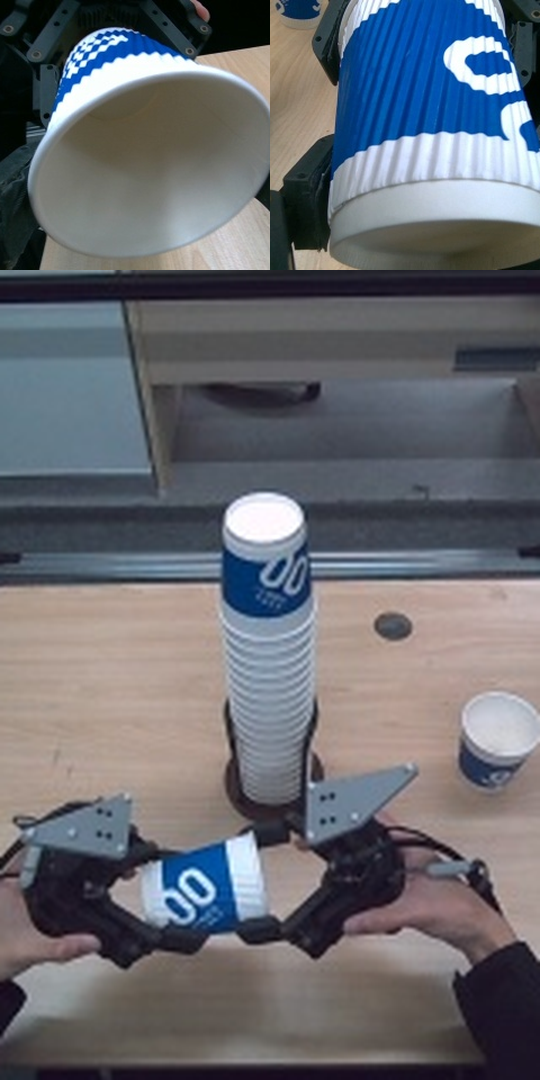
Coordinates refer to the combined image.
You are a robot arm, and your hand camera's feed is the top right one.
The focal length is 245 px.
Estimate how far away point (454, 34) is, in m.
0.06
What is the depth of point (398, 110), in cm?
5.5
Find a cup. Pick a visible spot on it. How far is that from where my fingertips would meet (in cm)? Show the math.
Where the fingertips would meet: pixel (420, 151), depth ≈ 11.4 cm
Cup: pixel (425, 112), depth ≈ 5.4 cm
Ahead = object depth - fingertip depth = 5.4 - 11.4 = -6.0 cm
Right of the fingertips ≈ -0.4 cm
Down from the fingertips ≈ -1.2 cm
Distance = √(ahead² + right² + down²) = √((-6.0)² + (-0.4)² + (-1.2)²) = 6.1 cm
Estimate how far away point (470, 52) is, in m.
0.06
